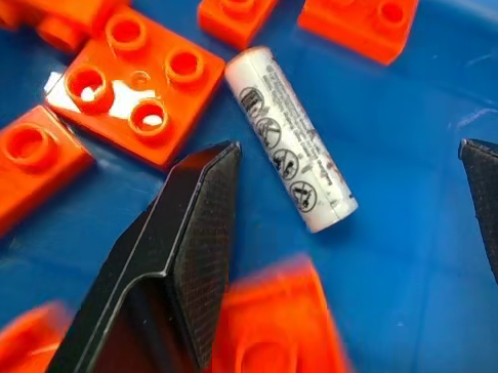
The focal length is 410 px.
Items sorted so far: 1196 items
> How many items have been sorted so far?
A total of 1196 items have been sorted so far.
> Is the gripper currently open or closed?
Open.
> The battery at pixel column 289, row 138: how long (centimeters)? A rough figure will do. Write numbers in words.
Five centimetres.
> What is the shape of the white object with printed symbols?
Cylindrical.
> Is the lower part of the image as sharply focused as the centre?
No, it is blurrier.
